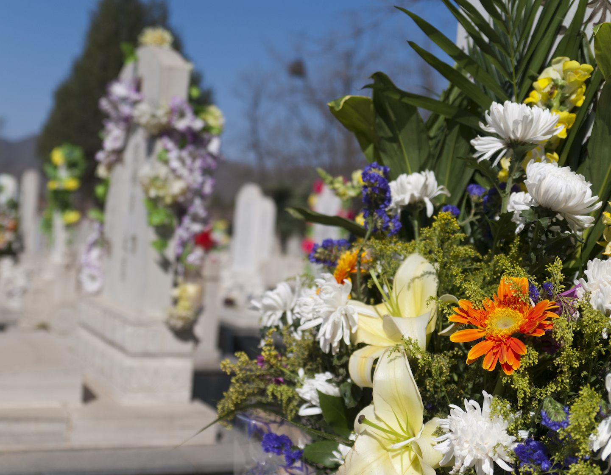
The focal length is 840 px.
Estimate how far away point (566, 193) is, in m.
0.844
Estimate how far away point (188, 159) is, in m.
2.851
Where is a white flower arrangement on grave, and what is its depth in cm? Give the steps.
Pixel: (167, 174)
Edges: (145, 30), (188, 328)
Size in the image = √((188 - 145)² + (328 - 30)²) = 301 px
Real size ≈ 103.1 cm
Depth = focal length · real size / size in the image = 840 · 103.1 / 301 = 287.7 cm
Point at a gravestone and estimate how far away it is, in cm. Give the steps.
Pixel: (142, 285)
Edges: (142, 46), (142, 434)
Size in the image = 434 - 46 = 388 px
Real size ≈ 129.5 cm
Depth = focal length · real size / size in the image = 840 · 129.5 / 388 = 280.4 cm
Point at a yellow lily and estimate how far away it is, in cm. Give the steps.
Pixel: (396, 317)
Edges: (352, 379), (431, 266)
Size in the image = √((431 - 352)² + (379 - 266)²) = 138 px
Real size ≈ 15.3 cm
Depth = focal length · real size / size in the image = 840 · 15.3 / 138 = 93.1 cm
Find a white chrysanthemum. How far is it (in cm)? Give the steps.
Pixel: (514, 129)
Edges: (471, 142), (558, 115)
Size in the image = √((558 - 471)² + (142 - 115)²) = 91 px
Real size ≈ 9.8 cm
Depth = focal length · real size / size in the image = 840 · 9.8 / 91 = 90.5 cm
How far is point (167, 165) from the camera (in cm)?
281.0
